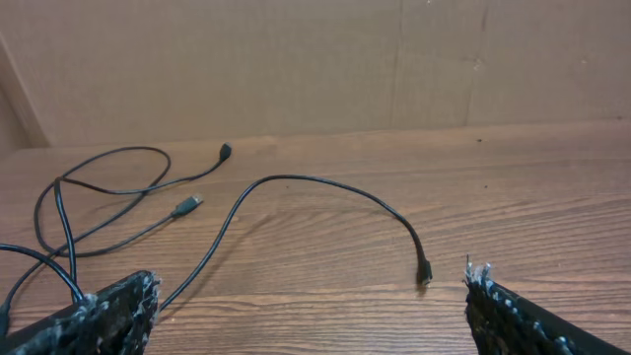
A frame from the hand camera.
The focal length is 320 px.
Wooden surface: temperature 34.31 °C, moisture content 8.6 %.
what is distance of the cardboard wall @ 315,59 to the camera
I need it in mm. About 561 millimetres.
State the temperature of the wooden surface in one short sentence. The wooden surface is at 34.31 °C.
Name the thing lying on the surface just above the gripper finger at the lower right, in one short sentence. It is the end of a black cable, with a small connector on it.
What's the distance from my viewpoint to pixel 423,110 (mm)? Roughly 612 millimetres.
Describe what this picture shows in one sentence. Black cables with connectors on their ends lie on a brown wooden surface in front of a plain tan backdrop, with dark gripper fingers at the lower edges.
Distance of pixel 51,69 relative to the cardboard wall @ 315,59 (mm)? I get 467 millimetres.
I need to know which is nearer the camera, pixel 214,312 or pixel 51,69. pixel 214,312
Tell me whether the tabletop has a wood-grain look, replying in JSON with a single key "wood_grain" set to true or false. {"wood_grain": true}
